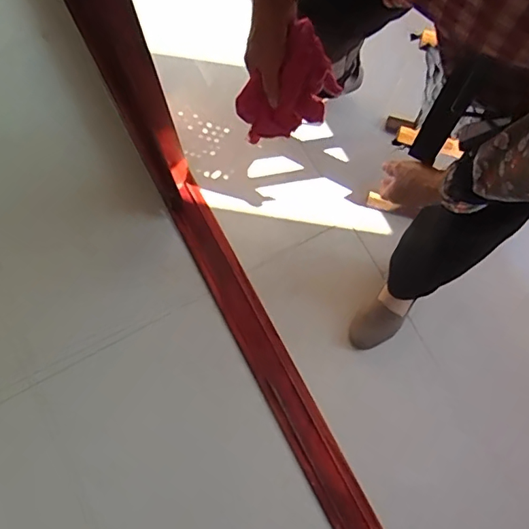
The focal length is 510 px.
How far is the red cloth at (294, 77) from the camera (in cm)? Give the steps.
Endpoints: (234, 106), (330, 62)
Physical span ~ 13.1 cm
Span in pixels = sqrt((330 - 234)**2 + (106 - 62)**2) = 106 px
Distance = focal length * physical span / span in pixels = 510 * 13.1 / 106 = 63.0 cm
